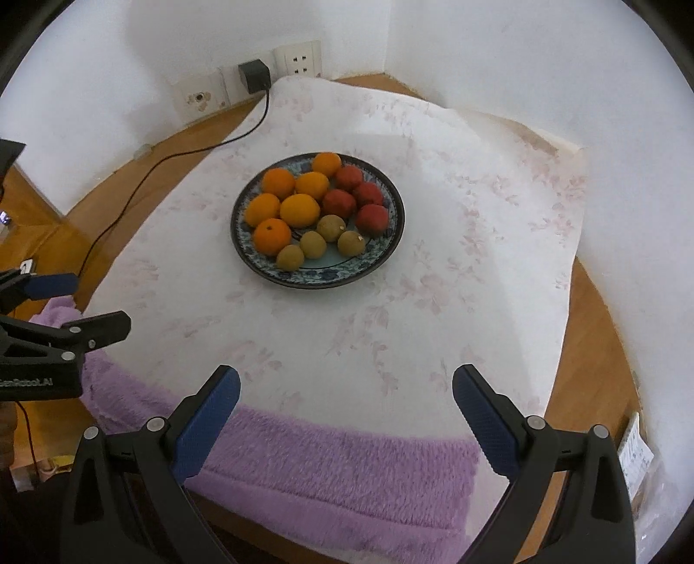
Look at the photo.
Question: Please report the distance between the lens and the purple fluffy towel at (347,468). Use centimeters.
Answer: I'd estimate 18.0 centimeters.

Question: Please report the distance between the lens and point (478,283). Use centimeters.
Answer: I'd estimate 25.1 centimeters.

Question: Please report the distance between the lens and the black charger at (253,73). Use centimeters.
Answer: I'd estimate 28.0 centimeters.

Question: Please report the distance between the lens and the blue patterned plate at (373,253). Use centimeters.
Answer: I'd estimate 24.8 centimeters.

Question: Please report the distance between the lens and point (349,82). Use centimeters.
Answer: I'd estimate 41.1 centimeters.

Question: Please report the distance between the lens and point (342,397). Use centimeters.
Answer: I'd estimate 20.8 centimeters.

